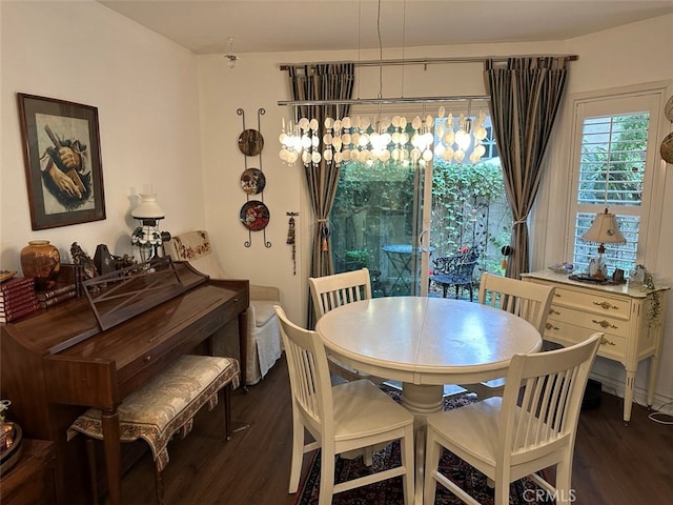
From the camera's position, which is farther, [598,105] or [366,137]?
[598,105]

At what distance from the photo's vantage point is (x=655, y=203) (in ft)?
9.95

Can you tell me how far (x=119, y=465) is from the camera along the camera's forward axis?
1.88m

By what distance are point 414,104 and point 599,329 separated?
7.11 feet

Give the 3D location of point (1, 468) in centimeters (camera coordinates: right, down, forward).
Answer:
(-120, 77, 161)

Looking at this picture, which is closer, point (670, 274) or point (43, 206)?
point (43, 206)

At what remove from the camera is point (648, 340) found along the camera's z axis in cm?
291

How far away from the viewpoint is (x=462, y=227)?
13.2 ft

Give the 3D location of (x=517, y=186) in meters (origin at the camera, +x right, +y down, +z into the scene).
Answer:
(1.45, -0.52, 3.59)

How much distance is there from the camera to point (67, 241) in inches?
101

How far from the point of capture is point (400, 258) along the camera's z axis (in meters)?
4.10

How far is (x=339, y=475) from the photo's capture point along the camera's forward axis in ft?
7.79

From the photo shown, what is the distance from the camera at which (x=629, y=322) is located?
279 cm

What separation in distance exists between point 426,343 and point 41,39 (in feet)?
8.21

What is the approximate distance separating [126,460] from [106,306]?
0.84 meters

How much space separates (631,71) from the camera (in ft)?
10.1

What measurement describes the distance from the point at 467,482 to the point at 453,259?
6.97 ft

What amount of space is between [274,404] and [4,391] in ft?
5.38

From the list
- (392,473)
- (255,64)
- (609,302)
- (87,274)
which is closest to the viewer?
(392,473)

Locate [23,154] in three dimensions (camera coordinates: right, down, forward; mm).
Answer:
(-1568, -493, 2254)

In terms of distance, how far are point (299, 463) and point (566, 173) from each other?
113 inches

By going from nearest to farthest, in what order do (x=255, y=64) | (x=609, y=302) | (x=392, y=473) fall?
(x=392, y=473) < (x=609, y=302) < (x=255, y=64)

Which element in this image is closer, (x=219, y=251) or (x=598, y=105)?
(x=598, y=105)
